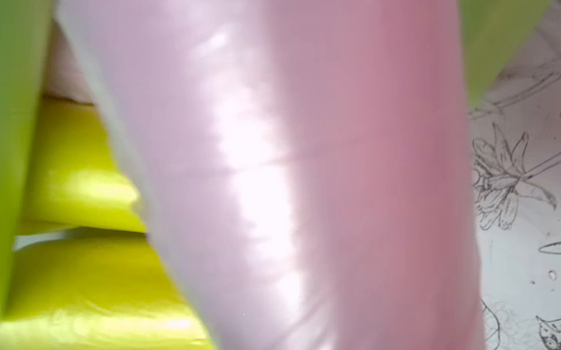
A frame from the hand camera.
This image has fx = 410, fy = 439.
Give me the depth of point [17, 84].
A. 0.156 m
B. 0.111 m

A.

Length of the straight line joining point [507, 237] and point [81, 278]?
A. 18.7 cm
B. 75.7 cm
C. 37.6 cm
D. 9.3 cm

A.

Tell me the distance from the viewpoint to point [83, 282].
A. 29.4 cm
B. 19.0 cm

B.

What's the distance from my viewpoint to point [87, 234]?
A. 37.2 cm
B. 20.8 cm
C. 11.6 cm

B.

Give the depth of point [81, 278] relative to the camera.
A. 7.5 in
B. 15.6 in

A.

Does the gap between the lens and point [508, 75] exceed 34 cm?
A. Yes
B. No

B.

